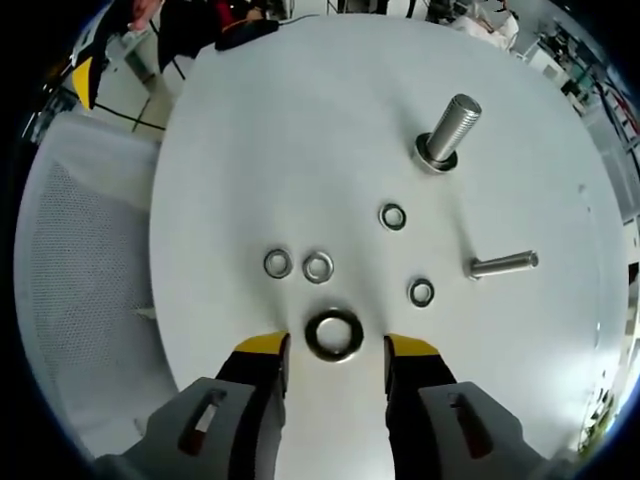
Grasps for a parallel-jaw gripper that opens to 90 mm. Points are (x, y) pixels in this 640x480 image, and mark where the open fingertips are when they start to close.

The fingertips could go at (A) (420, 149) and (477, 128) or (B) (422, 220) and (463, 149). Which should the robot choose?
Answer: A

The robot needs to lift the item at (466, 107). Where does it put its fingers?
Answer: [[422, 115], [473, 153]]

